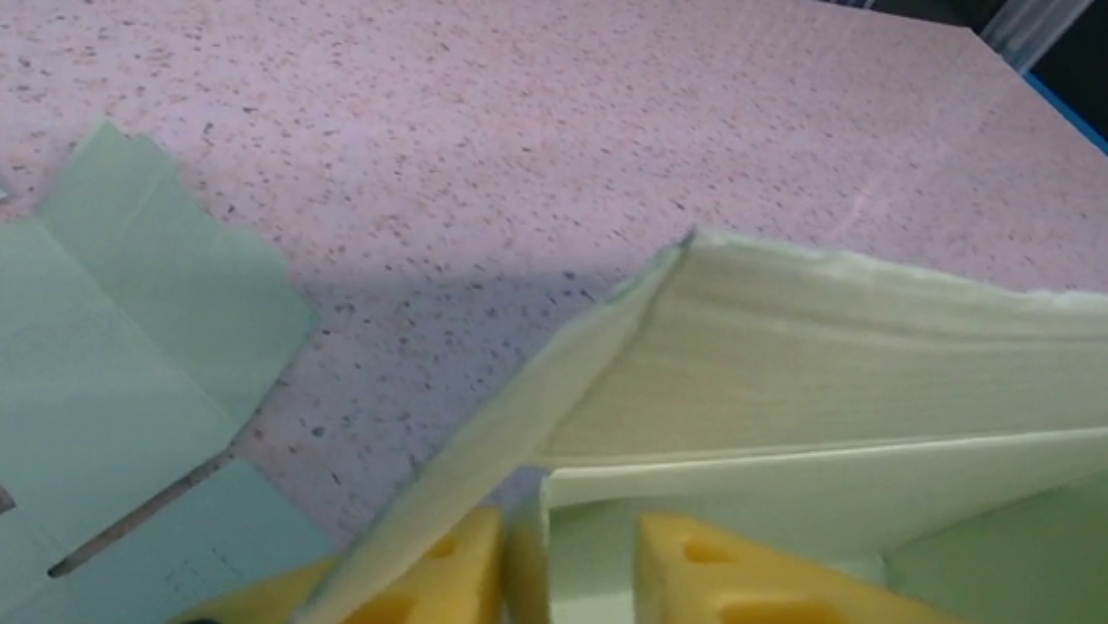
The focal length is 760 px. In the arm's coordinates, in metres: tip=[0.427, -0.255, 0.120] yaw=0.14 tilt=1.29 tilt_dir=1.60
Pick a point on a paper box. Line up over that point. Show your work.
Paper box: at (955, 440)
Spot straight below the gripper: (571, 551)
Gap right in the image: about 0.057 m
Gap up in the image: about 0.022 m
Image right, in the arm's axes = (cos(yaw), sin(yaw)) = (cos(0.14), sin(0.14)) = (0.990, 0.140)
Image up, in the arm's axes = (-sin(yaw), cos(yaw)) = (-0.140, 0.990)
Move = gap right * image right + gap up * image up = 0.057 * (0.990, 0.140) + 0.022 * (-0.140, 0.990) = (0.053, 0.030) m
Goal = tip + move = (0.427, -0.255) + (0.053, 0.030) = (0.480, -0.225) m
Distance to move = sqrt(0.053^2 + 0.030^2) = 0.061 m
Lined up to begin with (within 0.02 m)? 0.061 >= 0.02, so no
